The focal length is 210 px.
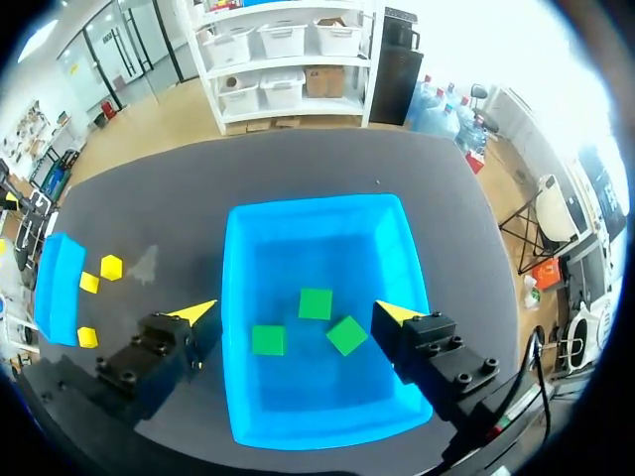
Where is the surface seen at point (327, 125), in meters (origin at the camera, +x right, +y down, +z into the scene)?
(0.172, -0.795, 1.424)

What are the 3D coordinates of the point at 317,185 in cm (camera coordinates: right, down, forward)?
(1.7, -6.4, 29.1)

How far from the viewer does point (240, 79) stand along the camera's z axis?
3.433ft

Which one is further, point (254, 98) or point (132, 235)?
point (254, 98)

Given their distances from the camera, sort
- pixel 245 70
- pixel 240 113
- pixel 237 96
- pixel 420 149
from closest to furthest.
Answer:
pixel 420 149 → pixel 245 70 → pixel 237 96 → pixel 240 113

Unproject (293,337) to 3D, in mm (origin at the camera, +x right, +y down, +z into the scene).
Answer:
(-12, 113, 203)

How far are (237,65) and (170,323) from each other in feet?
4.645

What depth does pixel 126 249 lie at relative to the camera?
263 millimetres

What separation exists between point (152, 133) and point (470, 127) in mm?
2826

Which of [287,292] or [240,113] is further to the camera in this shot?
[240,113]

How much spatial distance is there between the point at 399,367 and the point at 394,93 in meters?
1.634

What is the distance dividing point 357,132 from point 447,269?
273mm

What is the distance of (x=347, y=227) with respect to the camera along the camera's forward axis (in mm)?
230

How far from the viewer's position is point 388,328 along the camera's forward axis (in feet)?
0.294

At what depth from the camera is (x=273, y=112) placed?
4.287 ft

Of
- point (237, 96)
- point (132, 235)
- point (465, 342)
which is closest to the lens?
point (465, 342)

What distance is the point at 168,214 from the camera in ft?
0.939

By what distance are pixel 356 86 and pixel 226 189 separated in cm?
171.3

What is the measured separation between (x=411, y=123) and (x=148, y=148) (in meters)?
2.404

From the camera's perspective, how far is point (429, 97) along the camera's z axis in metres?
1.037

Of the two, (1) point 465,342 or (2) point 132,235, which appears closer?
(1) point 465,342

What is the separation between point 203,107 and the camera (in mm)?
1735

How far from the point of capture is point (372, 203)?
194 millimetres
